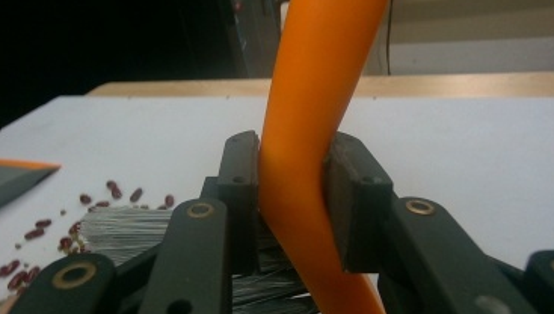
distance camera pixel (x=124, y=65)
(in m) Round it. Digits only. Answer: 1.52
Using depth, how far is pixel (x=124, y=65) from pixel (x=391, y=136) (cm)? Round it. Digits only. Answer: 151
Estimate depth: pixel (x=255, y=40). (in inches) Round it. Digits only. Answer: 71
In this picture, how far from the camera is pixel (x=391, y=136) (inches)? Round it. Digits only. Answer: 13
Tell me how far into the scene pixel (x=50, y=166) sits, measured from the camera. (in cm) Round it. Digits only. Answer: 39
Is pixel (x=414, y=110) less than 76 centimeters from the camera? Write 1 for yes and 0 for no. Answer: 1
